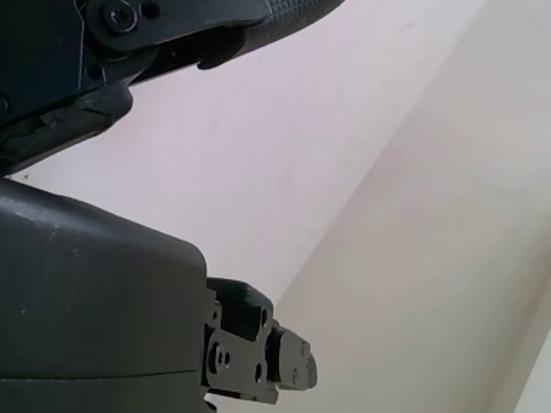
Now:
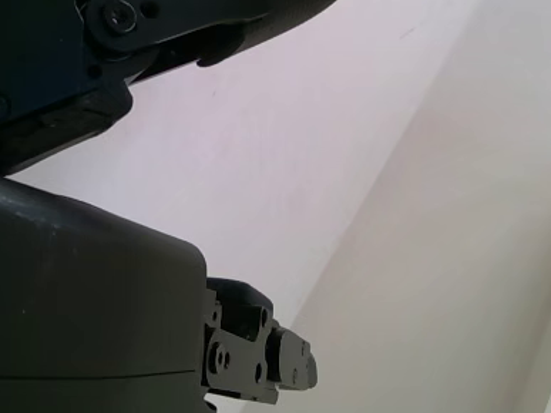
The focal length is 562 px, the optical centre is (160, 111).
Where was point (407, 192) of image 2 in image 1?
[401, 188]
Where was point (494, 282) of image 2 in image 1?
[480, 281]
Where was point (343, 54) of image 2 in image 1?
[339, 42]
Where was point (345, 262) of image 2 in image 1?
[334, 253]
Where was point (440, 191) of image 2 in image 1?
[433, 189]
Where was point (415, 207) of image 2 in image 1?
[407, 203]
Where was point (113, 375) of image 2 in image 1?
on the gripper
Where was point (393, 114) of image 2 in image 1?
[389, 108]
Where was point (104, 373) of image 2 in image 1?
on the gripper
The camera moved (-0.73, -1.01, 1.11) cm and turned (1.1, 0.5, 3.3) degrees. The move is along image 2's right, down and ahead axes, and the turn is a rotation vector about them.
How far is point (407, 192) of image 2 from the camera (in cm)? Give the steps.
Same point in image 1: (401, 188)
Lens distortion: small
With the camera's turn undone = (401, 188) rotated by (-1.1, -0.5, -3.3) degrees = (400, 185)
Parallax in x = 400 - 407 = -7 px, too small to triangulate
Depth by eye ~ 86.3 cm
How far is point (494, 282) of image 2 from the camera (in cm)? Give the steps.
Same point in image 1: (480, 281)
Lens distortion: small
With the camera's turn undone = (480, 281) rotated by (-1.1, -0.5, -3.3) degrees = (485, 273)
Parallax in x = 485 - 494 = -9 px, too small to triangulate
Depth by eye ~ 79.5 cm
